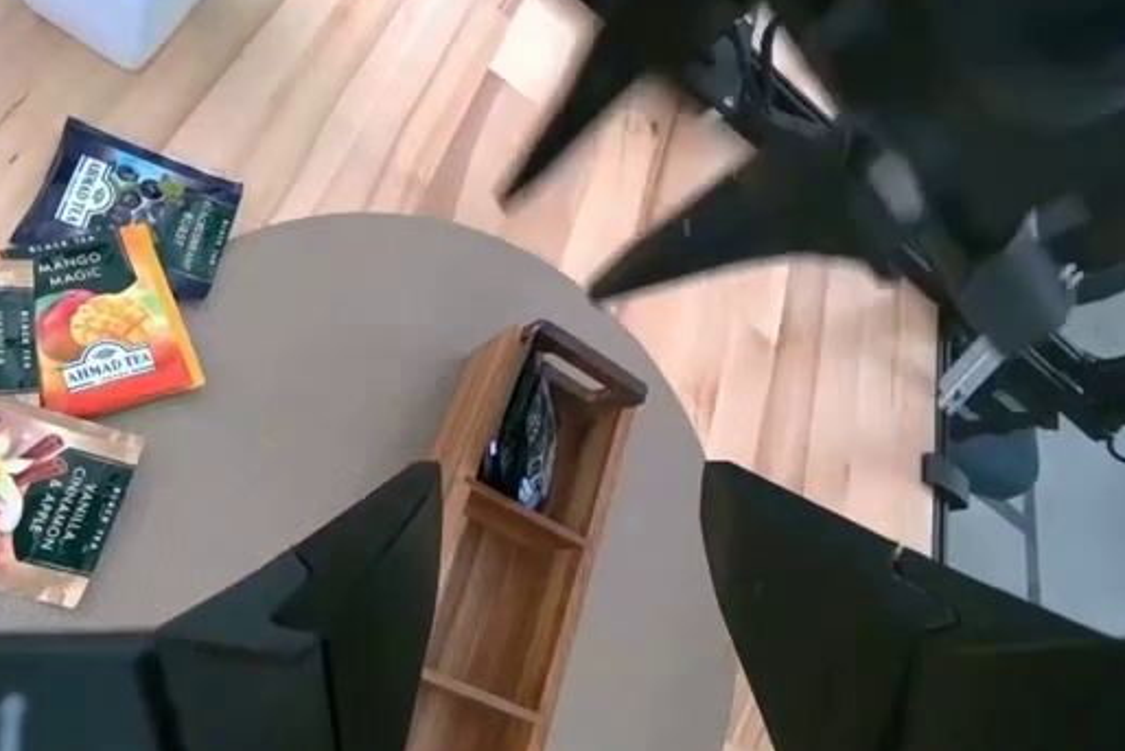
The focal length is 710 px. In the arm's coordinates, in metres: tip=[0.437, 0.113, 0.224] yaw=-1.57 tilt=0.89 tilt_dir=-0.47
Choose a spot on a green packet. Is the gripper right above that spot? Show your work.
Green packet: at (14, 489)
Spot straight below the gripper: (268, 612)
Error right in the picture: about -0.098 m
Error up in the picture: about 0.038 m
Picture right, in the arm's axes = (cos(yaw), sin(yaw)) = (cos(-1.57), sin(-1.57)) = (0.001, -1.000)
Picture up, in the arm's axes = (-sin(yaw), cos(yaw)) = (1.000, 0.001)
Move = error right * picture right + error up * picture up = -0.098 * (0.001, -1.000) + 0.038 * (1.000, 0.001) = (0.038, 0.098) m
Target = tip + move = (0.437, 0.113) + (0.038, 0.098) = (0.475, 0.211) m
Length of the move = sqrt(0.038^2 + 0.098^2) = 0.105 m
Lined up (within 0.02 m)? 0.105 >= 0.02, so no
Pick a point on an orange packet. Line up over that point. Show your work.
Orange packet: at (123, 320)
Spot straight below the gripper: (268, 612)
Error right in the picture: about -0.077 m
Error up in the picture: about 0.111 m
Picture right, in the arm's axes = (cos(yaw), sin(yaw)) = (cos(-1.57), sin(-1.57)) = (0.001, -1.000)
Picture up, in the arm's axes = (-sin(yaw), cos(yaw)) = (1.000, 0.001)
Move = error right * picture right + error up * picture up = -0.077 * (0.001, -1.000) + 0.111 * (1.000, 0.001) = (0.111, 0.077) m
Target = tip + move = (0.437, 0.113) + (0.111, 0.077) = (0.548, 0.190) m
Length of the move = sqrt(0.111^2 + 0.077^2) = 0.135 m
Lined up before the move (within 0.02 m)? 0.135 >= 0.02, so no
